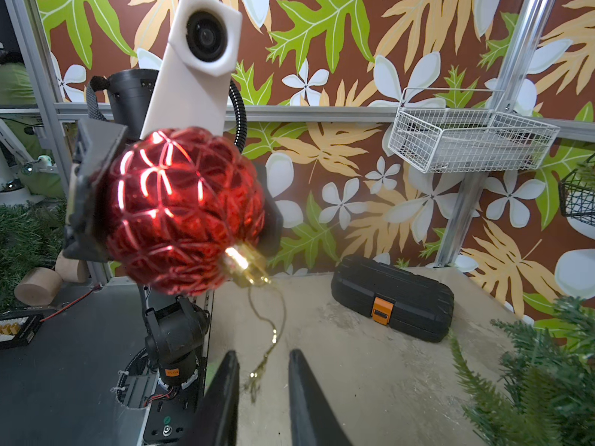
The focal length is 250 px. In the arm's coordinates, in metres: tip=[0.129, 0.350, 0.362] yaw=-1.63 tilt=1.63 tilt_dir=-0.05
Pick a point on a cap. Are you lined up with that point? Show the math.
Cap: pixel (246, 264)
Going straight down, the gripper lands at: (264, 364)
Offset right in the picture ~ -0.007 m
Offset up in the picture ~ -0.002 m
Picture right, in the arm's axes = (cos(yaw), sin(yaw)) = (cos(-1.63), sin(-1.63)) = (-0.059, -0.998)
Picture up, in the arm's axes = (-sin(yaw), cos(yaw)) = (0.998, -0.059)
Move = offset right * picture right + offset up * picture up = -0.007 * (-0.059, -0.998) + (-0.002) * (0.998, -0.059) = (-0.002, 0.007) m
Goal = tip + move = (0.129, 0.350) + (-0.002, 0.007) = (0.127, 0.357) m
Length of the move = sqrt((-0.002)**2 + 0.007**2) = 0.007 m
Lined up (within 0.02 m)? 0.007 < 0.02, so yes
